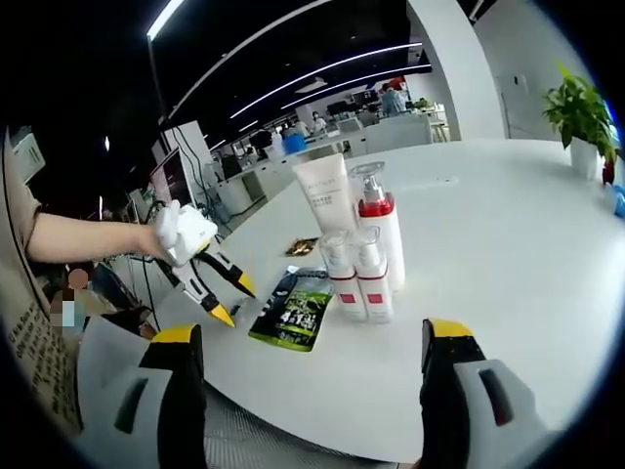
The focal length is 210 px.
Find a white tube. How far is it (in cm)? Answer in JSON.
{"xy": [322, 178], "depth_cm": 21.4}
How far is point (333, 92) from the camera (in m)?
4.471
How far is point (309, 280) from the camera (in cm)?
33.2
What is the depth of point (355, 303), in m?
0.209
